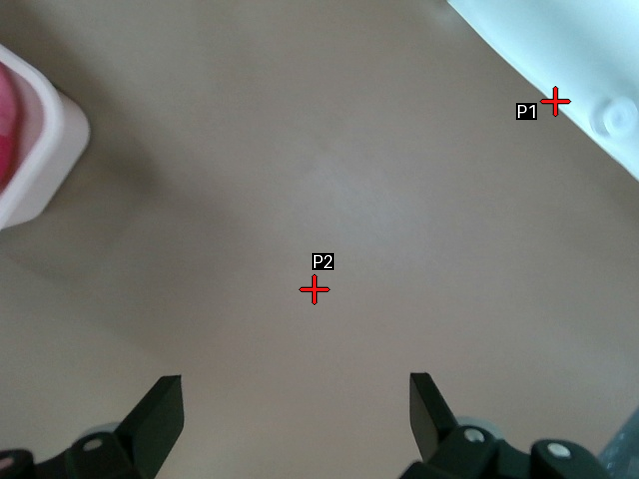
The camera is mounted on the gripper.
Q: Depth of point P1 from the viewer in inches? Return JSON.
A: {"estimate_in": 24.0}
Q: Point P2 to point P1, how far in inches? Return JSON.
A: {"estimate_in": 19.3}
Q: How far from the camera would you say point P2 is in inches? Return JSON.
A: {"estimate_in": 24.6}
